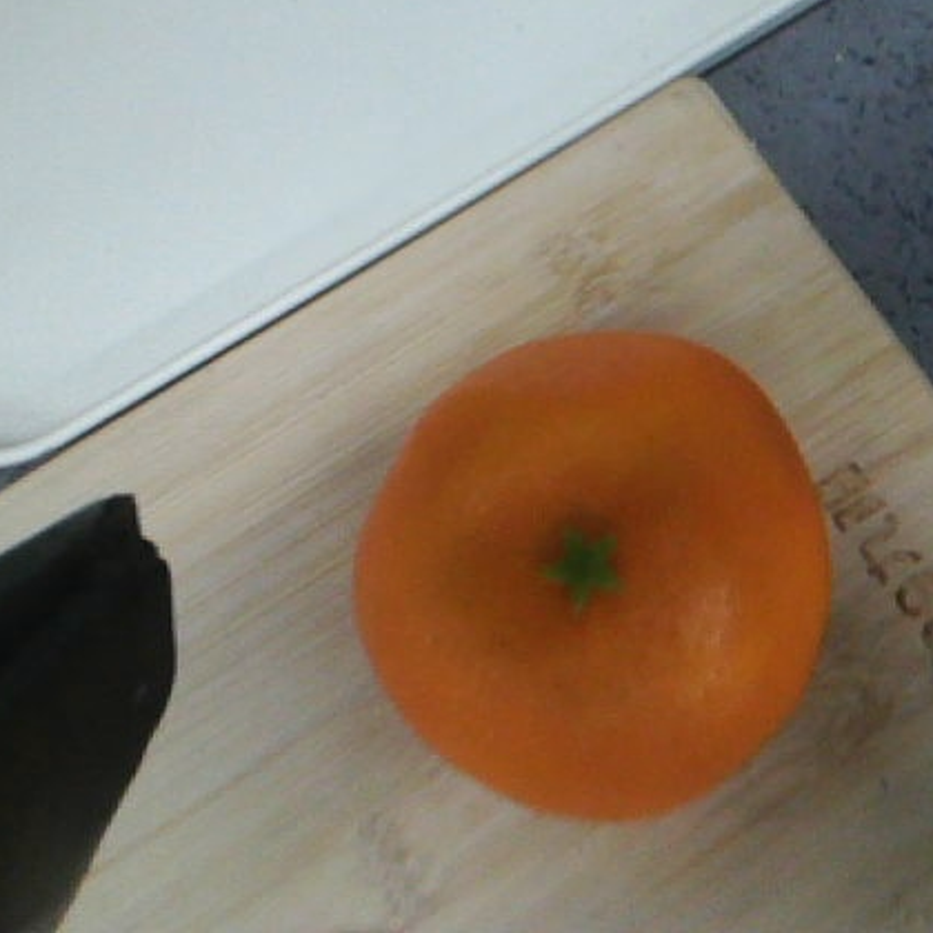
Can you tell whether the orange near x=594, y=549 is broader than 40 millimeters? yes
